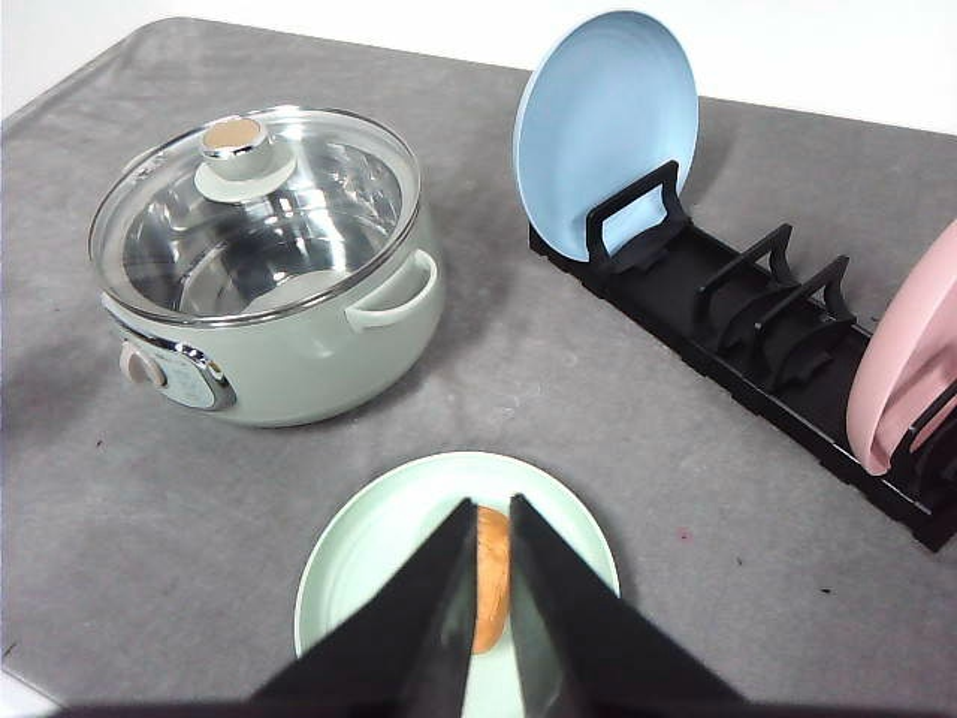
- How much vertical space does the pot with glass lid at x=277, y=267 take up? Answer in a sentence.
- I'd say 18.9 cm.
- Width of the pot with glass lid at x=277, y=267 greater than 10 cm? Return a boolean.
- True
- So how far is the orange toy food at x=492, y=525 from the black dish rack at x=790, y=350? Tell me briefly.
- About 26.4 cm apart.
